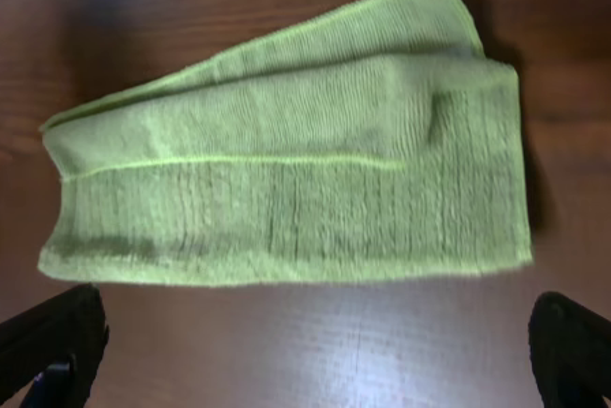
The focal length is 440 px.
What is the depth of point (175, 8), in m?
0.290
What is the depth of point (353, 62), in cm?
21.4
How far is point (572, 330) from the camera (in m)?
0.080
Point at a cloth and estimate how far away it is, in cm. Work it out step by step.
Position in the image: (310, 161)
Edge pixels: (273, 34), (286, 281)
Span in pixels = sqrt((286 - 273)^2 + (281 - 34)^2) = 247 px
Actual span: about 13.4 cm
Distance = focal length * actual span / span in pixels = 440 * 13.4 / 247 = 23.9 cm
